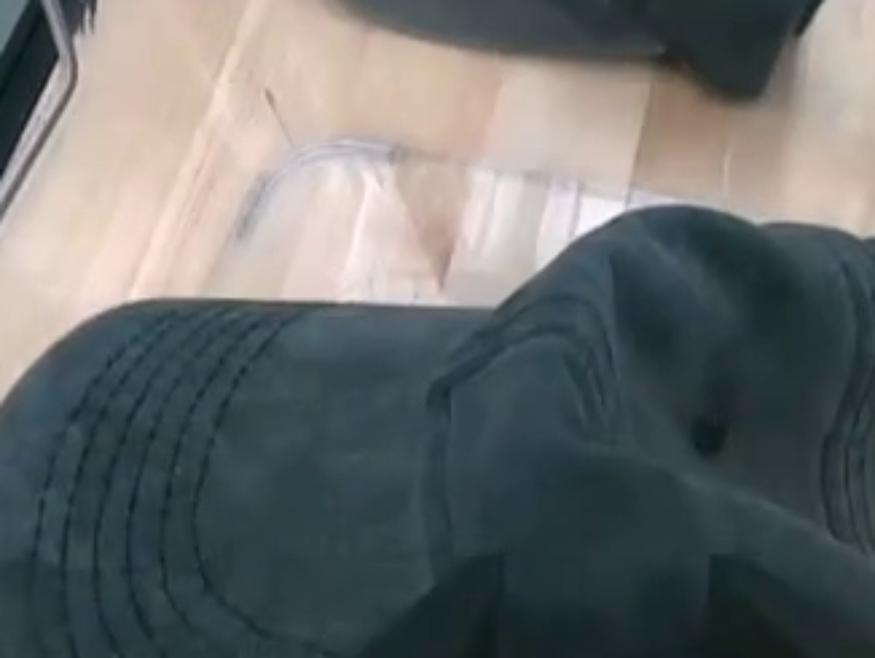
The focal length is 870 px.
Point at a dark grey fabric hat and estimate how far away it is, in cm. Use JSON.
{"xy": [707, 12], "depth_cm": 24.4}
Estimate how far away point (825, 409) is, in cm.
14.5
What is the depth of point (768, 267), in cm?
14.3
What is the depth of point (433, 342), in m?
0.14
